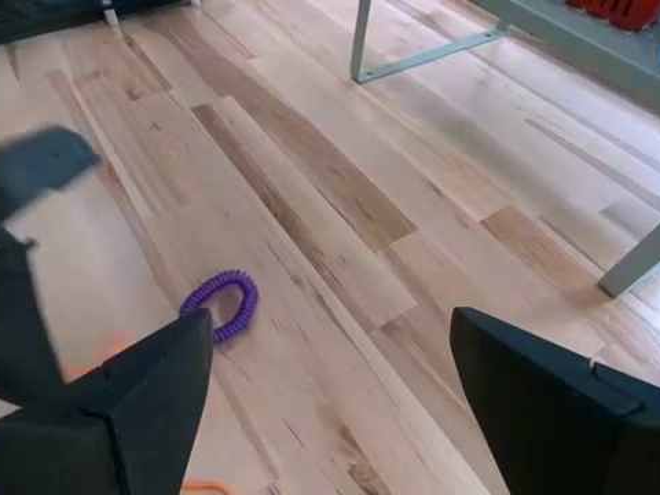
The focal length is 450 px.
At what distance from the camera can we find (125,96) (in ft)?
1.385

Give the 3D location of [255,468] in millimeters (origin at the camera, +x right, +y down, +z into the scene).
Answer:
(-40, 117, 232)

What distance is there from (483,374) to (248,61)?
45.8 centimetres

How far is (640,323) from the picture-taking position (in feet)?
1.003

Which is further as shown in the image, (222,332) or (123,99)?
(123,99)

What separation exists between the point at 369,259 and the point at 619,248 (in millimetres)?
191

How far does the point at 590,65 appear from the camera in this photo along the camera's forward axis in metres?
0.262

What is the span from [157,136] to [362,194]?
192 mm

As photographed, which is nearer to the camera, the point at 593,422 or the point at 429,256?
the point at 593,422

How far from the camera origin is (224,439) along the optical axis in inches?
9.42

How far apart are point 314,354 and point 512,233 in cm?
18.2

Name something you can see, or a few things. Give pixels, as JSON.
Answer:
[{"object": "ribbed purple coil band", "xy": [224, 301]}]

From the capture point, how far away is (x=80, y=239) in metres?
0.313

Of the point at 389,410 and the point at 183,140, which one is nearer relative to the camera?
the point at 389,410

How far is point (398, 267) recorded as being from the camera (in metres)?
0.320

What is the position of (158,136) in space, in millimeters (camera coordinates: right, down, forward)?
(-155, -100, 389)

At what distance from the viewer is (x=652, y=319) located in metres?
0.309

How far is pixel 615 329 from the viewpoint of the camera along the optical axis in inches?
11.89
